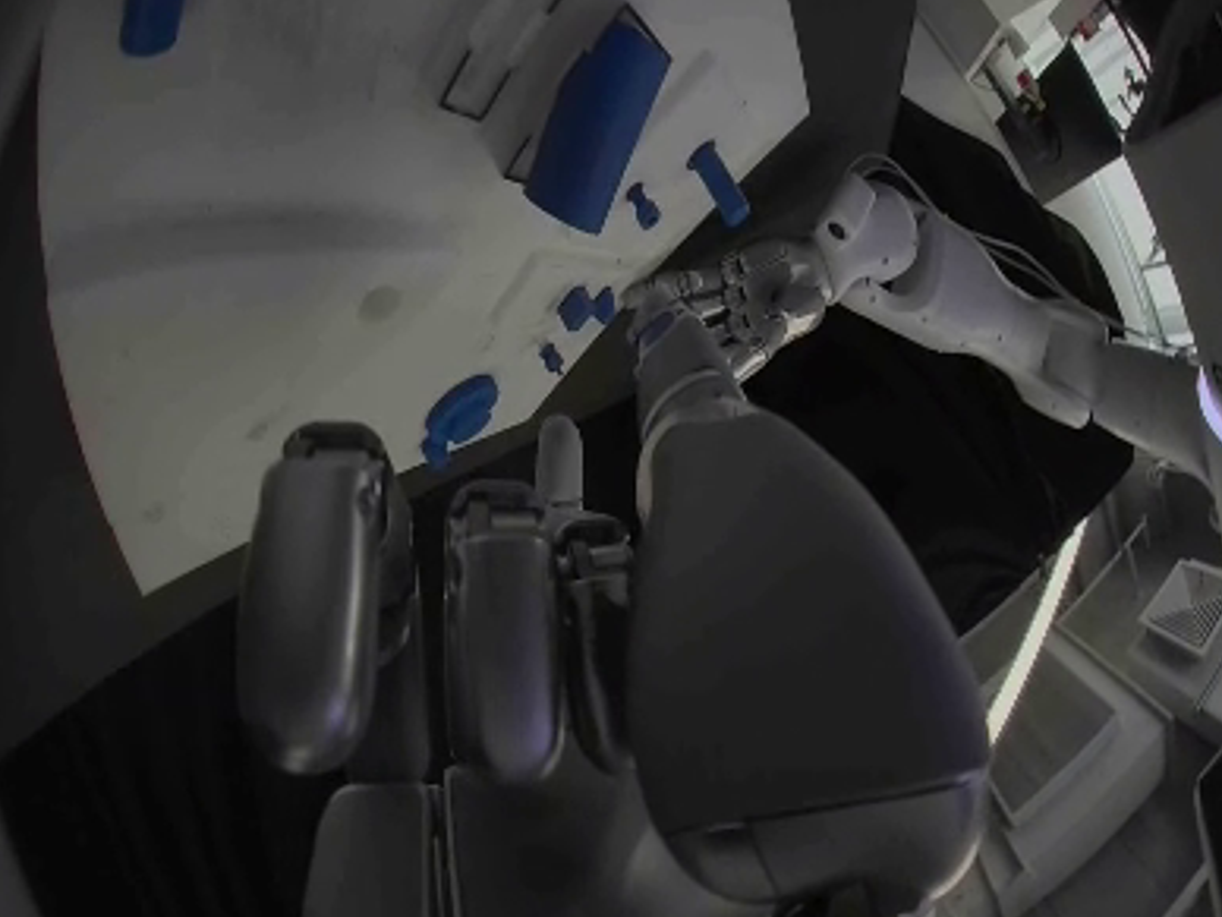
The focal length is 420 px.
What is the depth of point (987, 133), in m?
1.004
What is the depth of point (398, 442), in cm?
29.2
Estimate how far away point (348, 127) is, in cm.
9.6
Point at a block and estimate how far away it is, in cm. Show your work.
Pixel: (593, 124)
Opposite edges: (554, 220), (638, 19)
Size in pixels = sqrt((638 - 554)^2 + (220 - 19)^2) = 218 px
Actual size: about 6.5 cm
Depth = focal length * actual size / size in pixels = 420 * 6.5 / 218 = 12.5 cm
